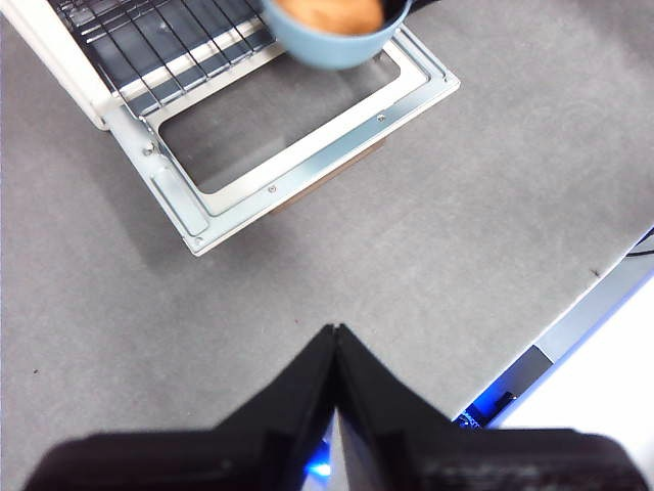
How far does the point at x=352, y=16 lie from the point of view of this shot? Report lengths in centimeters. No need to be exact. Leave out the unit.
Answer: 41
What's the distance from my viewpoint to the grey table near x=428, y=235? Report lengths in centimeters. No need to be exact. Leave out the unit.
Answer: 44
Where along the depth axis is the point at x=522, y=310, counting from the camera? Report lengths in centimeters. No need to be exact. Leave out the unit.
Answer: 42
How much distance separates the camera from the point at x=362, y=383? Report lengths in centimeters. No need to be exact. Leave out the unit.
Answer: 9
Tell me how far into the scene the point at x=133, y=273 sits, measured from the camera. Report lengths in centimeters. No need to be exact. Leave out the unit.
Answer: 42
Is the point at x=366, y=265 out past 20 centimeters from the camera? (Y/N)
Answer: Y.
